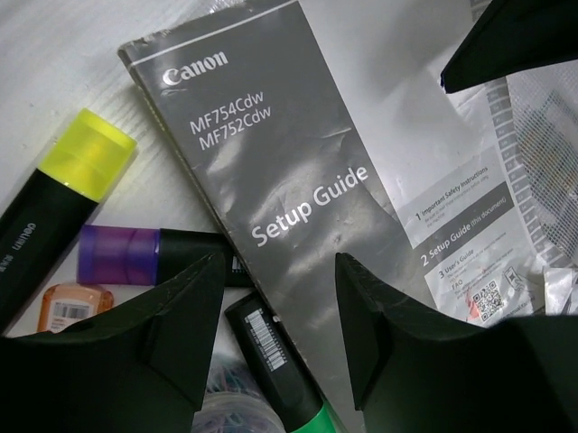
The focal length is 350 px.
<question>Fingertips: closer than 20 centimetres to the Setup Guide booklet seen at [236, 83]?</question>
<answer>Yep.</answer>
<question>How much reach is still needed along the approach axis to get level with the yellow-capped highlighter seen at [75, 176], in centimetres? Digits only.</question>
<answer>2.6</answer>
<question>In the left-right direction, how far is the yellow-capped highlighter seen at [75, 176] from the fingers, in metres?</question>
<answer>0.085 to the left</answer>
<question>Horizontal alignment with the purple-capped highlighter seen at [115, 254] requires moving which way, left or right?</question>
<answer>left</answer>
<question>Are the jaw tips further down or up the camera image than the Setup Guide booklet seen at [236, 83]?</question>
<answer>Down.</answer>
